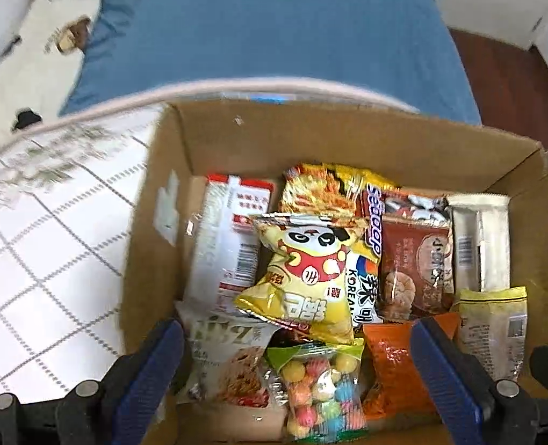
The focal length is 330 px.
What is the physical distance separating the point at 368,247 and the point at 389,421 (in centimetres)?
13.4

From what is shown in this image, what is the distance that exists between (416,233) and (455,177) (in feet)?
0.235

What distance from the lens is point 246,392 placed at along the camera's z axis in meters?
0.198

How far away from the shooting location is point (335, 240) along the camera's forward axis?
224 mm

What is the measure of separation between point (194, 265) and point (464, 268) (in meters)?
0.223

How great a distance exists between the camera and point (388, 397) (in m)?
0.201

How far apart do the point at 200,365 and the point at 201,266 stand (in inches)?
3.34

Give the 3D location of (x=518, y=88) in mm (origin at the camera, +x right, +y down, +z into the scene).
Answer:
(1324, -768, 1378)

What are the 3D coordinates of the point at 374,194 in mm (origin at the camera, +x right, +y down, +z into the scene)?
(79, -23, 257)

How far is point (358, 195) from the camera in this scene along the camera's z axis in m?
0.256

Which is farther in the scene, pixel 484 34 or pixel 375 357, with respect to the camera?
pixel 484 34

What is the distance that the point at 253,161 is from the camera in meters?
0.269

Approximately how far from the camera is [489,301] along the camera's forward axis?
8.73 inches

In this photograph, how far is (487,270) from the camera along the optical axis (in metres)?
0.238

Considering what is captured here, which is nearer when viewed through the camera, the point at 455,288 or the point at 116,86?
the point at 455,288

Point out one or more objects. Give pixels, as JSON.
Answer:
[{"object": "tablecloth", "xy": [40, 166]}]

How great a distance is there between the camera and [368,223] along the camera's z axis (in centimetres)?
24.3

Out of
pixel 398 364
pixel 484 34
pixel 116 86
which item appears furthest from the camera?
pixel 484 34
